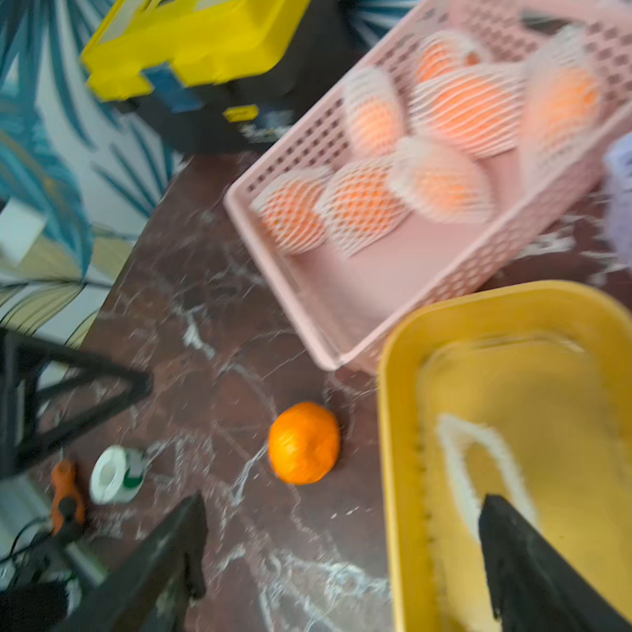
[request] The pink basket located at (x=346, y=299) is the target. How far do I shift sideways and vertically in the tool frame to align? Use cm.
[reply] right: 0.5 cm / down: 7.2 cm
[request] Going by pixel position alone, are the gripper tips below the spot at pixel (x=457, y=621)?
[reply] no
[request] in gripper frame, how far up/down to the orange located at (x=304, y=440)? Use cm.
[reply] down: 13.0 cm
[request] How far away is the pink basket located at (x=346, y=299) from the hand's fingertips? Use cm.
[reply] 29.4 cm
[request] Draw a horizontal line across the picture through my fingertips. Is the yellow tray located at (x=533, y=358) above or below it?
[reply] above
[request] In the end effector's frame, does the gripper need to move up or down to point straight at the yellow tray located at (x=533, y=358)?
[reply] down
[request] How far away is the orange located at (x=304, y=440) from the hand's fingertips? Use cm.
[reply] 20.4 cm
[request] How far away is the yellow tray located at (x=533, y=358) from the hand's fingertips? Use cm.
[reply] 24.5 cm
